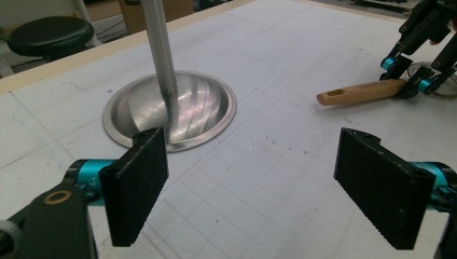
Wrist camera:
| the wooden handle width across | 21 mm |
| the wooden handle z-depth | 268 mm |
